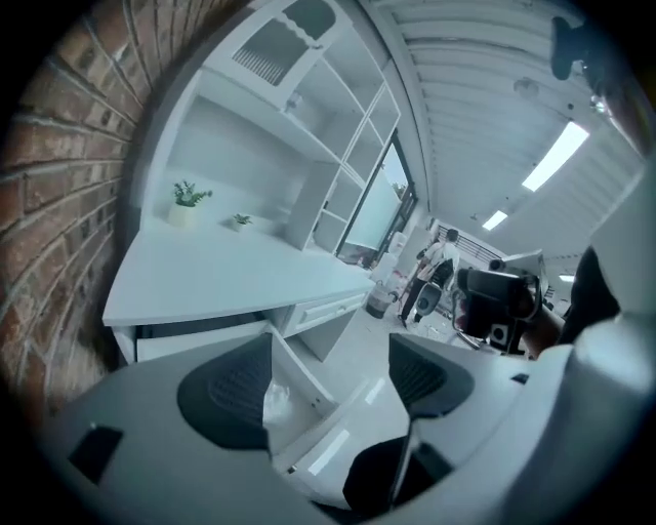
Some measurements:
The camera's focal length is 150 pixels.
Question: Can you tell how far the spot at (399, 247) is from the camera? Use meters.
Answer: 2.77 metres

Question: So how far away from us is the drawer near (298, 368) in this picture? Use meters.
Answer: 0.34 metres

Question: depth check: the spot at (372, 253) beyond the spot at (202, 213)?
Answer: Yes

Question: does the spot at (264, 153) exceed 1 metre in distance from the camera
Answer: No

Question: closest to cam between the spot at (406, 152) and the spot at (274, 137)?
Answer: The spot at (274, 137)

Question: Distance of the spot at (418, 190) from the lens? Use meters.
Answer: 3.26 metres

